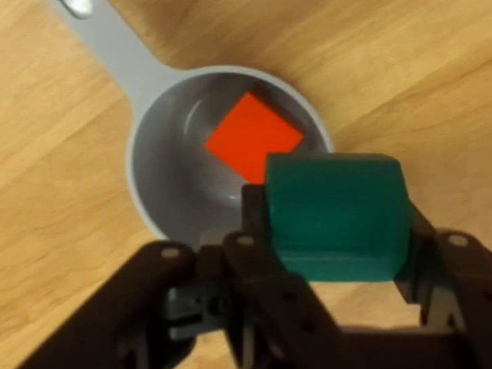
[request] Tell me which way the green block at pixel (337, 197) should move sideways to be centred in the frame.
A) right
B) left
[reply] B) left
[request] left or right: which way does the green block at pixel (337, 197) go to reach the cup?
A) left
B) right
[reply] A) left
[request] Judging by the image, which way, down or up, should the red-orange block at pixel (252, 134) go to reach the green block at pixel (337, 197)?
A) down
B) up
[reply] A) down
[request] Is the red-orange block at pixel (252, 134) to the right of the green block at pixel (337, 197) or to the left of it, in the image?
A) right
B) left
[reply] B) left
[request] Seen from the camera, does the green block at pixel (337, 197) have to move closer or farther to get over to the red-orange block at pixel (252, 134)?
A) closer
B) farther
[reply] B) farther
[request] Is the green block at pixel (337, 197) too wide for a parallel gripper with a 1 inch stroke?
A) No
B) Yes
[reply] B) Yes
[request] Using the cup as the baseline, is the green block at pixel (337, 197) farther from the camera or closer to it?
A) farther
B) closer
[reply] B) closer
